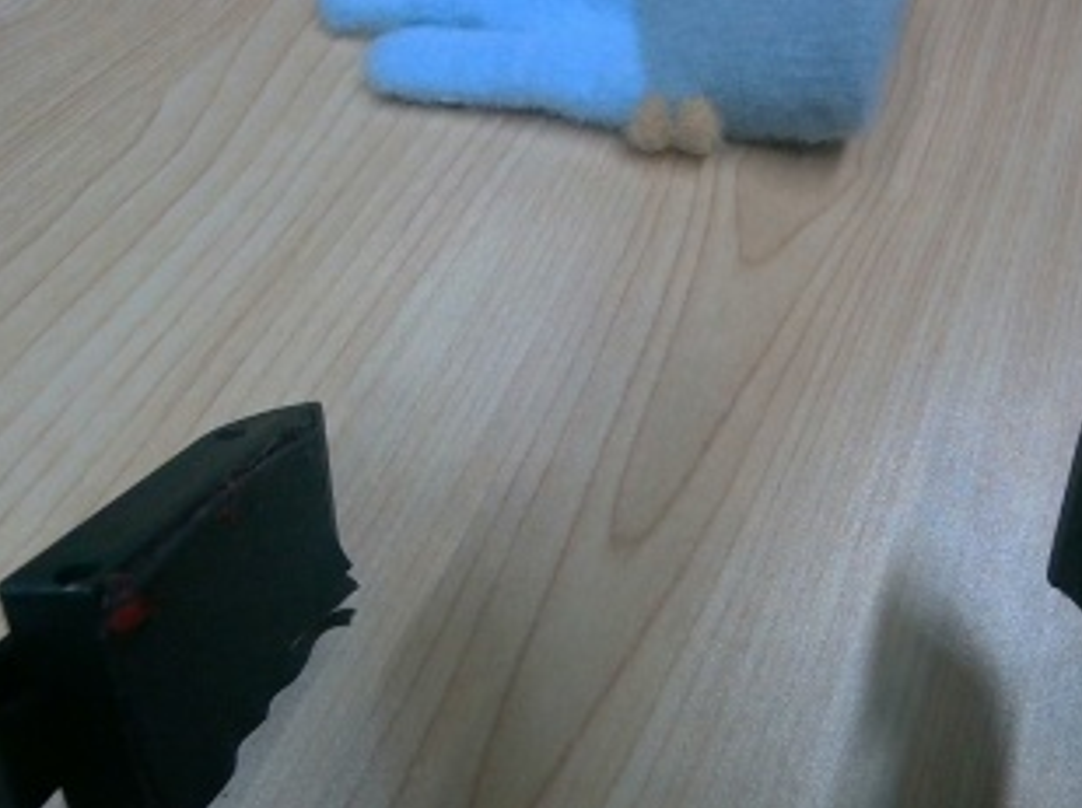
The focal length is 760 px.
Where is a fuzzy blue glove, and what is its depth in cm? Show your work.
Pixel: (688, 71)
Edge pixels: (369, 73), (884, 73)
Size in the image = 884 - 369 = 515 px
Real size ~ 10.4 cm
Depth = focal length * real size / size in the image = 760 * 10.4 / 515 = 15.3 cm
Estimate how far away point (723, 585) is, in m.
0.111
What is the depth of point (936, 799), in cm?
9.7
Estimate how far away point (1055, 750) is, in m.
0.100
